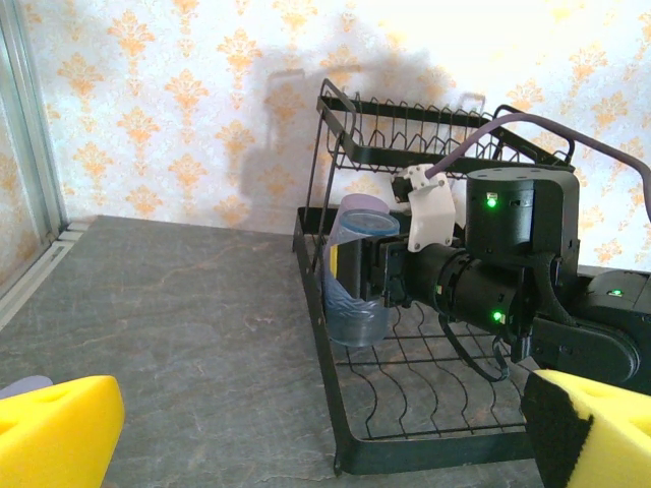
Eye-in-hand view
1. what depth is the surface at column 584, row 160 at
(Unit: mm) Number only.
662
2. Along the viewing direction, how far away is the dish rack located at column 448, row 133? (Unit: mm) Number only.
626
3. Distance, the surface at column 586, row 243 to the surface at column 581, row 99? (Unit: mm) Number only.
285
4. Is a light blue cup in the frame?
Yes.
